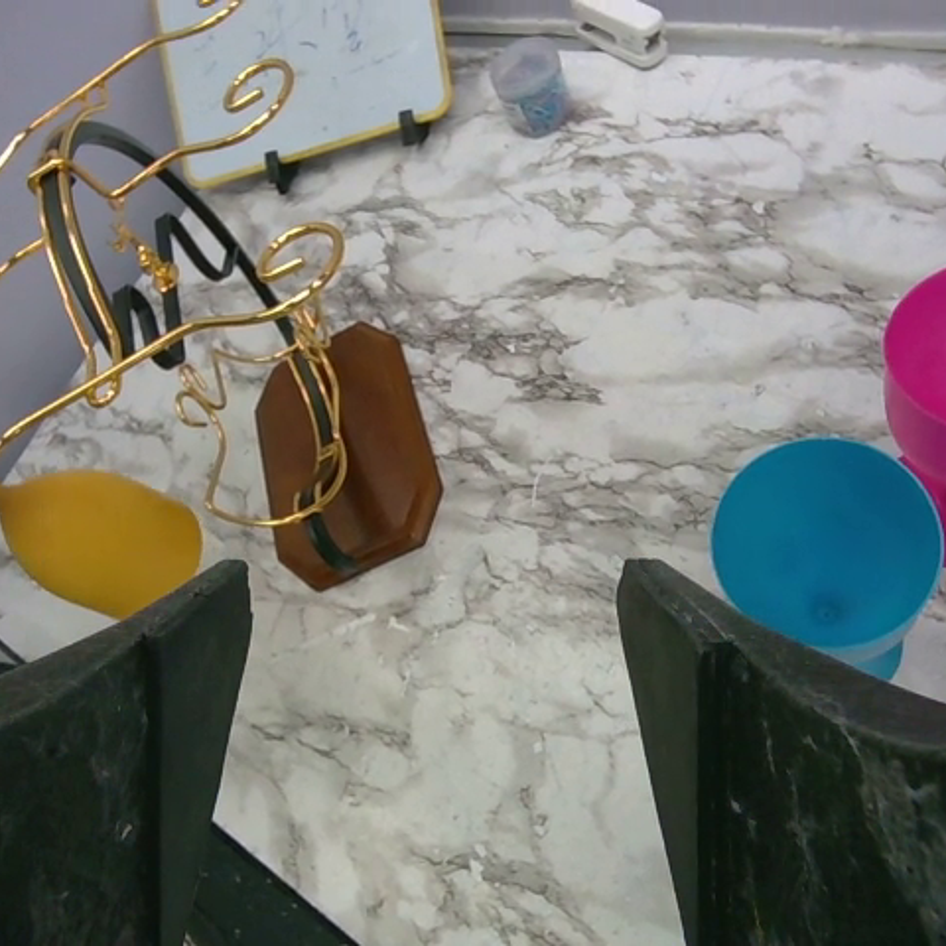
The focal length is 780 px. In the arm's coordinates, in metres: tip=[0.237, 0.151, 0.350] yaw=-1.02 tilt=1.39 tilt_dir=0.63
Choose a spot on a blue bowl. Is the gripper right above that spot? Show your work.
Blue bowl: pixel (828, 537)
Spot straight below the gripper: (687, 773)
Gap right in the picture ≈ 0.087 m
Gap up in the picture ≈ 0.075 m
Picture right, in the arm's axes = (cos(yaw), sin(yaw)) = (cos(-1.02), sin(-1.02)) = (0.523, -0.852)
Picture up, in the arm's axes = (-sin(yaw), cos(yaw)) = (0.852, 0.523)
Move = gap right · picture right + gap up · picture up = 0.087 · (0.523, -0.852) + 0.075 · (0.852, 0.523) = (0.109, -0.035) m
Target = tip + move = (0.237, 0.151) + (0.109, -0.035) = (0.346, 0.116) m
Distance to move = √(0.109² + (-0.035)²) = 0.114 m
Lined up (within 0.02 m)? 0.114 ≥ 0.02, so no
